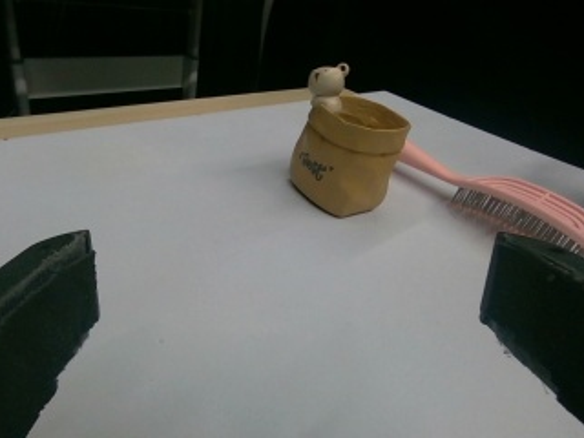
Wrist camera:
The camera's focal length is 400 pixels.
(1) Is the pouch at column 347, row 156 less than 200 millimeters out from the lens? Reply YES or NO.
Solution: NO.
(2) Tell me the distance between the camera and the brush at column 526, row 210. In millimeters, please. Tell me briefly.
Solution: Estimated at 336 millimeters.
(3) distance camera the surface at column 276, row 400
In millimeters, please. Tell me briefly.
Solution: Somewhere near 183 millimeters.
